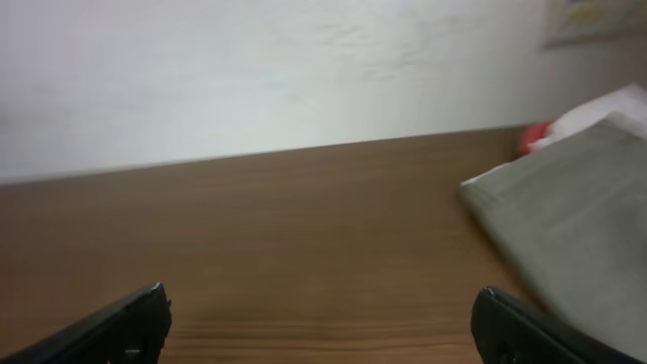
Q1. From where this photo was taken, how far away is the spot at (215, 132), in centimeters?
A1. 63.2 centimeters or so.

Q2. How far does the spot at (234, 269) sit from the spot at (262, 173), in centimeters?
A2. About 23.0 centimeters.

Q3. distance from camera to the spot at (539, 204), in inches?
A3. It's roughly 13.6 inches from the lens.

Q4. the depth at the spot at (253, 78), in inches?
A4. Somewhere near 22.9 inches.

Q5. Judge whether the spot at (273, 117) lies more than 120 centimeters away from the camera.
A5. no

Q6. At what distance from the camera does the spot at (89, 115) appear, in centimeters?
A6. Roughly 62.4 centimeters.

